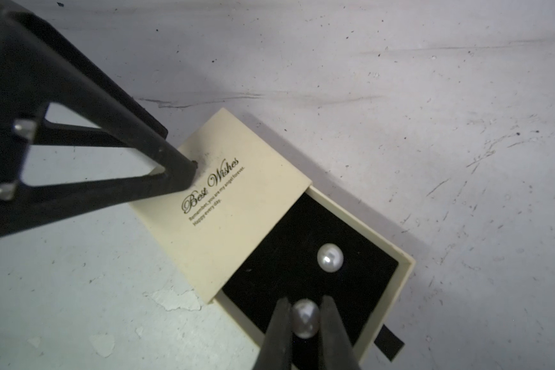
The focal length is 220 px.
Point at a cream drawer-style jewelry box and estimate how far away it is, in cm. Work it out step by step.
Location: (241, 231)
Endpoints: (191, 187), (376, 334)
Span in pixels = √((376 - 191)² + (334 - 187)²) = 236 px
Actual span ≈ 13.5 cm
Depth = focal length × actual span / span in pixels = 220 × 13.5 / 236 = 12.6 cm
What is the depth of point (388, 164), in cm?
16.3
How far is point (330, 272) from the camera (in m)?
0.129
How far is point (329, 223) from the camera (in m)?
0.136
